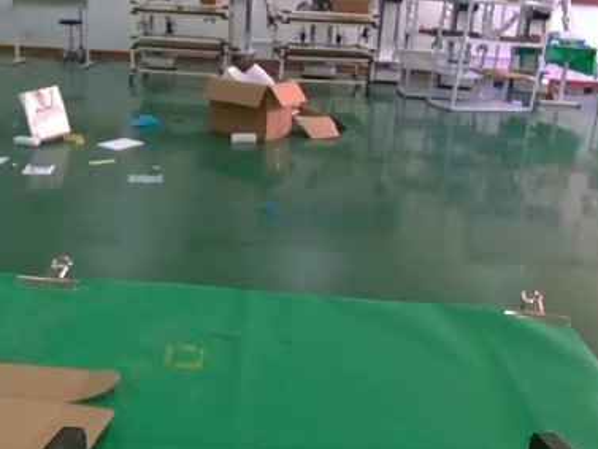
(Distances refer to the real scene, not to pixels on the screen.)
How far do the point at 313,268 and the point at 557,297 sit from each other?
37.86 inches

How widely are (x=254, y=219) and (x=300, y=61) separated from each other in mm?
3967

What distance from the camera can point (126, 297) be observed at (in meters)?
0.737

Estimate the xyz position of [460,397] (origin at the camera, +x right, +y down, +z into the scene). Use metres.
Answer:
(0.154, 0.165, 0.614)

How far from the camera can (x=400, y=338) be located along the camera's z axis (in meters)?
0.707

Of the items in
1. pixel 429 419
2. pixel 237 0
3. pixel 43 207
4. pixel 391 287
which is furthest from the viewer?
pixel 237 0

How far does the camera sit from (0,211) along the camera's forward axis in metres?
2.905

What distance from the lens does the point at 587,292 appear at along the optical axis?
8.030ft

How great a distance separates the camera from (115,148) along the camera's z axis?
13.331 feet

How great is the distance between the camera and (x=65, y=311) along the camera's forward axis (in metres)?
0.696

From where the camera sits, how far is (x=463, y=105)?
5.983 meters

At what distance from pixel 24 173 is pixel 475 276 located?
246.7 centimetres

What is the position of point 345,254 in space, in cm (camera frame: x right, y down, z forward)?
(20.4, 13.2, 283.9)

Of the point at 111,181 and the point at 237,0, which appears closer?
the point at 111,181

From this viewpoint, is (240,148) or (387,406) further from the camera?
(240,148)

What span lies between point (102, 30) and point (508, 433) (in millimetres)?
7455

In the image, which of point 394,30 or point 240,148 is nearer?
point 240,148

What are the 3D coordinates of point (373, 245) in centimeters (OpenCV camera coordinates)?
(34.7, 9.3, 296.0)

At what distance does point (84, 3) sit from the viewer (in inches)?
274.65

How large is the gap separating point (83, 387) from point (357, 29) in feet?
22.366

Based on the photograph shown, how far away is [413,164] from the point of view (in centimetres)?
425.5

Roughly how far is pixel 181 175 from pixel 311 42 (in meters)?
3.775

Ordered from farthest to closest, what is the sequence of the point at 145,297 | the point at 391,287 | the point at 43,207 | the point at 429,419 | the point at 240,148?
1. the point at 240,148
2. the point at 43,207
3. the point at 391,287
4. the point at 145,297
5. the point at 429,419
